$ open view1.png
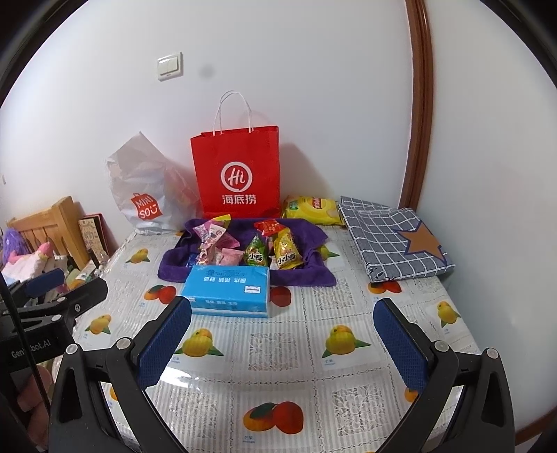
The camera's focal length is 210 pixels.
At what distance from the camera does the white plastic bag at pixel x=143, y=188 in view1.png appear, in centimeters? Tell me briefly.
Estimated at 47.3 cm.
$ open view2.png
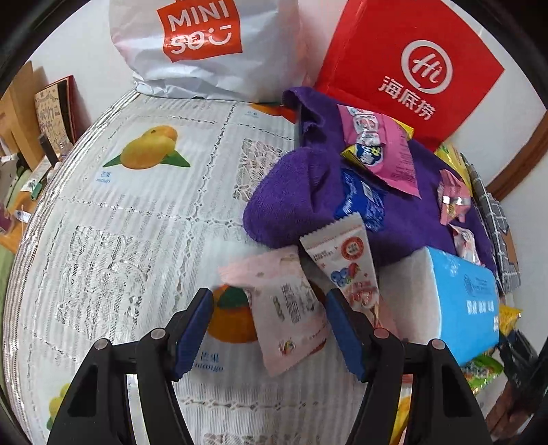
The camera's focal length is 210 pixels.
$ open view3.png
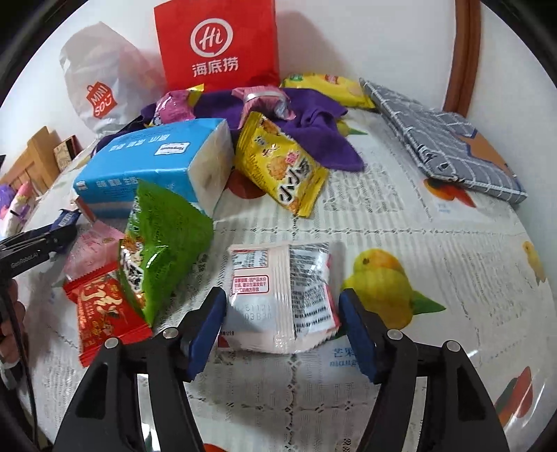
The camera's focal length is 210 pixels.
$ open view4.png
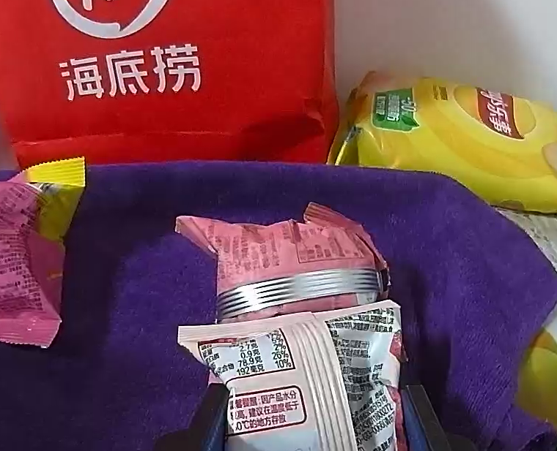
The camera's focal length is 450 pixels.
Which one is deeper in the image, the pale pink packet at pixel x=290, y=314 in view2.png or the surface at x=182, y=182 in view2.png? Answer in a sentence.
The surface at x=182, y=182 in view2.png is farther.
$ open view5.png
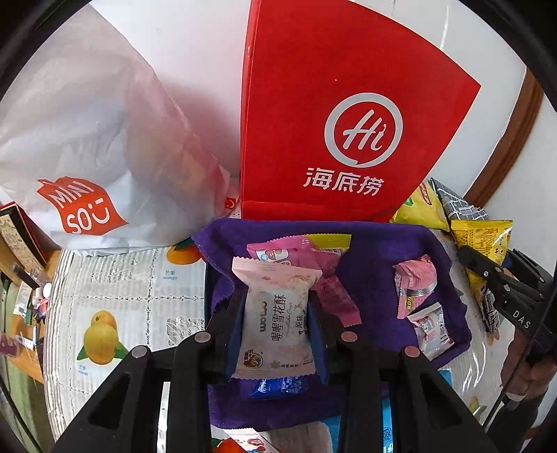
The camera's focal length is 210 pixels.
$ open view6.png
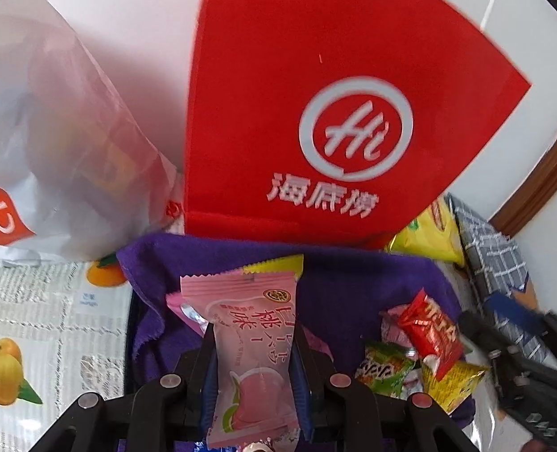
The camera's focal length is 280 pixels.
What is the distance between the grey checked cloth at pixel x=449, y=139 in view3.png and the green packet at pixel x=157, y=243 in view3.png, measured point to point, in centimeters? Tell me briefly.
Estimated: 41.1 cm.
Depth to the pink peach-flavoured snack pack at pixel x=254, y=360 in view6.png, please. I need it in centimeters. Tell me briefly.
9.1 cm from the camera.
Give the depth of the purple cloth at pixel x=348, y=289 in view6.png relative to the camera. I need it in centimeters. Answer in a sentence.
The camera is 27.6 cm from the purple cloth at pixel x=348, y=289 in view6.png.
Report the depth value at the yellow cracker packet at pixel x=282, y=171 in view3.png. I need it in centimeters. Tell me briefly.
15.6 cm.
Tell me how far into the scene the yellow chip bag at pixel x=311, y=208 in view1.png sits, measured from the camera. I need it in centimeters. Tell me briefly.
Close to 61.8 cm.
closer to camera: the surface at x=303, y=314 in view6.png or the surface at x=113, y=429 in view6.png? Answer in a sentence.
That would be the surface at x=113, y=429 in view6.png.
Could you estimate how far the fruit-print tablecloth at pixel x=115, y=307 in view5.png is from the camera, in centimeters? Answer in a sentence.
It's roughly 18.6 cm from the lens.
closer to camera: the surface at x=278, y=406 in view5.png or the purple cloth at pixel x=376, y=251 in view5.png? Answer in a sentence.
The surface at x=278, y=406 in view5.png sits closer.
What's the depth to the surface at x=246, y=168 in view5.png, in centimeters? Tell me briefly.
About 19.7 cm from the camera.
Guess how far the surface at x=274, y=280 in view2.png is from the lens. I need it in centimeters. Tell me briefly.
Close to 11.3 cm.
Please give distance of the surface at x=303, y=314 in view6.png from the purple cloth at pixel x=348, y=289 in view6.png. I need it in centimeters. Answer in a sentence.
I'd say 6.2 cm.
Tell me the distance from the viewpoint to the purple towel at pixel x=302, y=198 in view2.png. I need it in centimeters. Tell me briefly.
12.3 cm or so.
